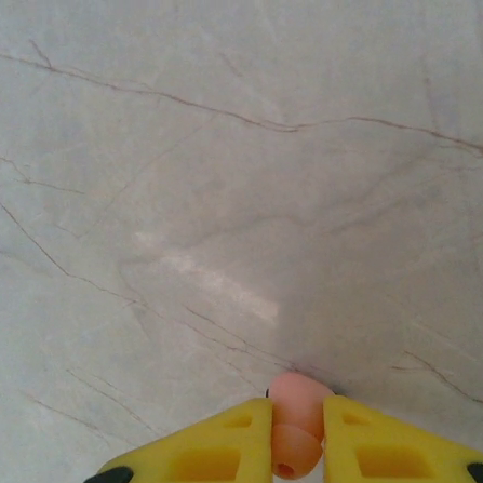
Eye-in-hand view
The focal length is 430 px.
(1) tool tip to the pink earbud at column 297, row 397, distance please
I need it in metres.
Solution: 0.005 metres, roughly.
